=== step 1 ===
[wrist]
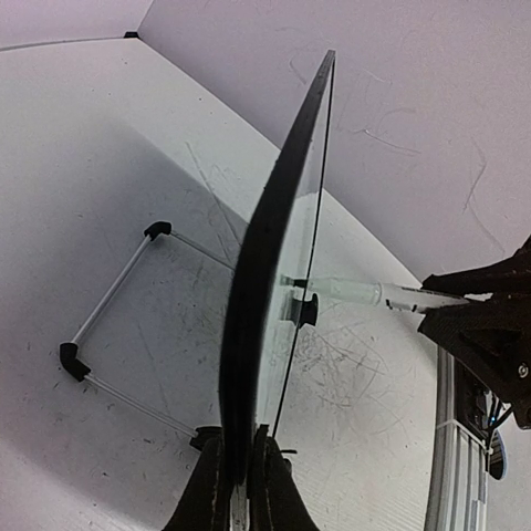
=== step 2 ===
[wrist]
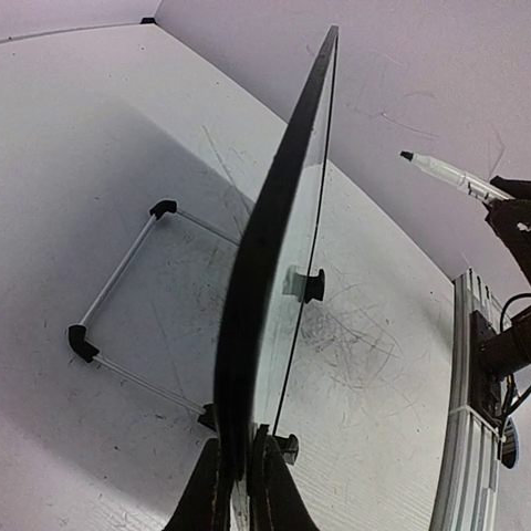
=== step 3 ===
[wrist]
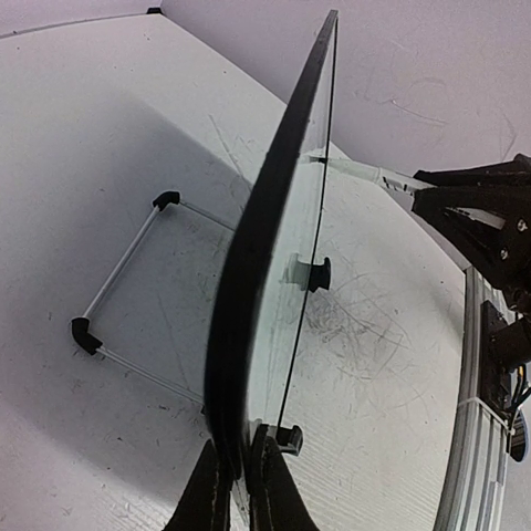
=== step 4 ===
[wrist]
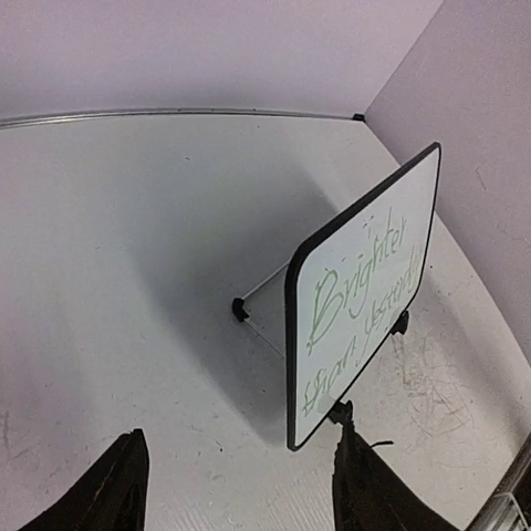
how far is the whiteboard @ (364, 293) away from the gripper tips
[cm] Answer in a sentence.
The whiteboard @ (364, 293) sits 23.1 cm from the gripper's fingertips.
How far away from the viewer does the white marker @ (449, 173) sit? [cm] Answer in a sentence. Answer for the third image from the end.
The z-distance from the camera to the white marker @ (449, 173) is 16.2 cm.
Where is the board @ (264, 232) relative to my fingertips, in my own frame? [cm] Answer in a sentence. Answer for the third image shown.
To touch the board @ (264, 232), the robot must shift its gripper 0.3 cm to the right, 6.5 cm up and 0.6 cm back.
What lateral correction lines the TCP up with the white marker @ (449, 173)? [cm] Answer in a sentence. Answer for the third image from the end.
Lining my fingers up with the white marker @ (449, 173) takes a sideways move of 9.9 cm to the right.
